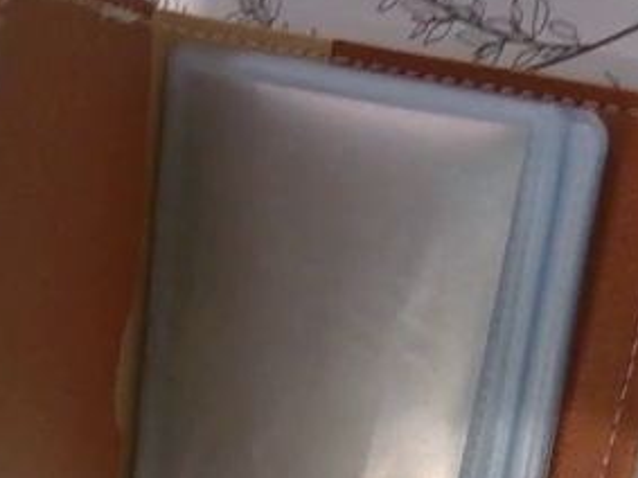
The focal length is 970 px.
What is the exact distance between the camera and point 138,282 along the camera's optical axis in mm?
153

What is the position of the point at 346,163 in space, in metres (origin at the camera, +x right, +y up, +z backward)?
(0.004, 0.010, -0.133)

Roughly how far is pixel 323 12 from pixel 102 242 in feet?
0.151

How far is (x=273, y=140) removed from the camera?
0.460 feet

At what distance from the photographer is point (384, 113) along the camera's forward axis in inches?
5.08

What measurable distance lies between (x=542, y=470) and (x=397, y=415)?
0.021 meters

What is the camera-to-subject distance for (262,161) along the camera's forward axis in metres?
0.142

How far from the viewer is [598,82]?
12.4cm

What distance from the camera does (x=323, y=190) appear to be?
0.136m

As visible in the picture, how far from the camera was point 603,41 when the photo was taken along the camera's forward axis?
0.123 metres

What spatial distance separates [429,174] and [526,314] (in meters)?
0.022

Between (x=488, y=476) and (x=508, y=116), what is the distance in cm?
4.7

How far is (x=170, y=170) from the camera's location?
0.500ft

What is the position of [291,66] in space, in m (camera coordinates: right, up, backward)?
(-0.003, 0.023, -0.139)

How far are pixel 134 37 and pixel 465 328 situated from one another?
0.061 metres

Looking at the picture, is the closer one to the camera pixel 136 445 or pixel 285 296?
pixel 285 296

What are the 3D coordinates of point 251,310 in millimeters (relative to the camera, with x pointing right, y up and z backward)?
(-9, -11, -145)

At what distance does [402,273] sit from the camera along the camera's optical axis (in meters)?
0.130

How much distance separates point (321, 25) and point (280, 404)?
0.056m

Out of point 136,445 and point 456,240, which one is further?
point 136,445
